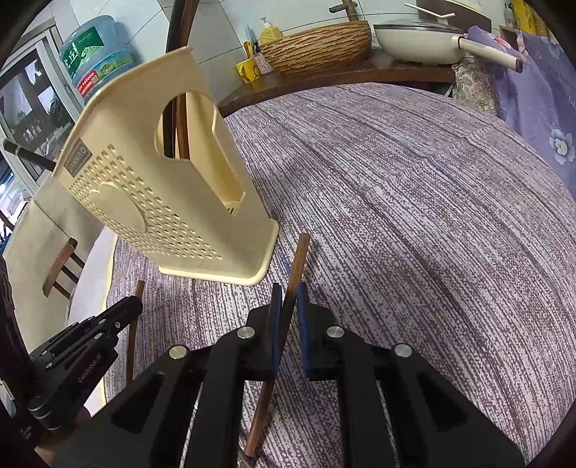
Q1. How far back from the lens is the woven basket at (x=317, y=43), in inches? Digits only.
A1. 16.8

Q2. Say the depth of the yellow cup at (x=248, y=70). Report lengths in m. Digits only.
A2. 0.740

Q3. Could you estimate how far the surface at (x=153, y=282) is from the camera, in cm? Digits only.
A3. 20.0

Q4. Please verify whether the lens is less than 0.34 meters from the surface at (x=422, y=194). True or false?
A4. True.

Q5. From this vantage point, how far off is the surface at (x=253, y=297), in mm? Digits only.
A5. 154

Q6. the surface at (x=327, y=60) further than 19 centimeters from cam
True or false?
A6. True.

